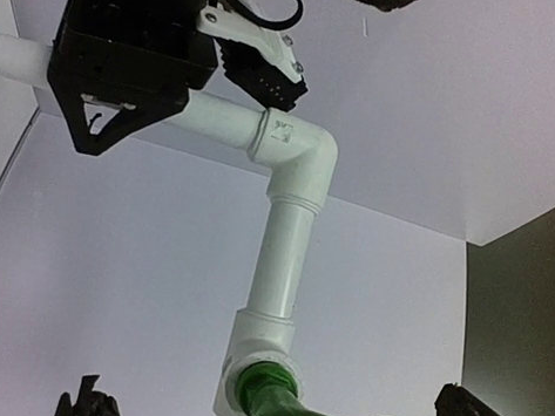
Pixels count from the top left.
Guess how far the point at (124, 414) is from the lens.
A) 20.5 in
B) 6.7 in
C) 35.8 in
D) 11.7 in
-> A
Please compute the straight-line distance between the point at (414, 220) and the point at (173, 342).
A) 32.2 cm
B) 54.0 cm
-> B
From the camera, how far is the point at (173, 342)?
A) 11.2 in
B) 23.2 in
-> B
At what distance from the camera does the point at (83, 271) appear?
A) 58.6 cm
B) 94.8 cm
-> A
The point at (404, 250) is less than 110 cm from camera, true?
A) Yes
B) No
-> A
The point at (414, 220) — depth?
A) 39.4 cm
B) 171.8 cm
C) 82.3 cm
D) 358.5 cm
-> C
